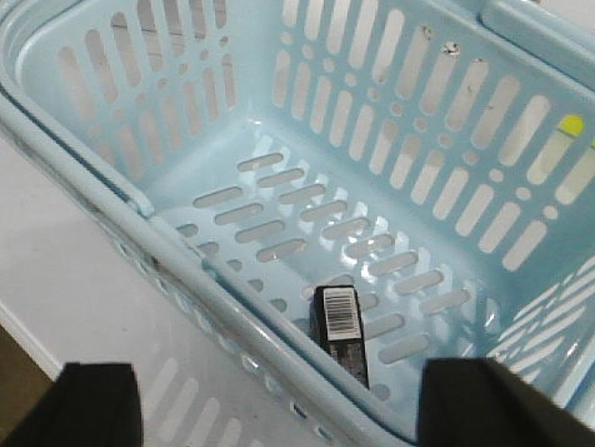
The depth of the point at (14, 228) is 17.4 in.
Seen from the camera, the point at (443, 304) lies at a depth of 16.9 in.
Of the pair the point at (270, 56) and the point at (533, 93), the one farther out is the point at (270, 56).
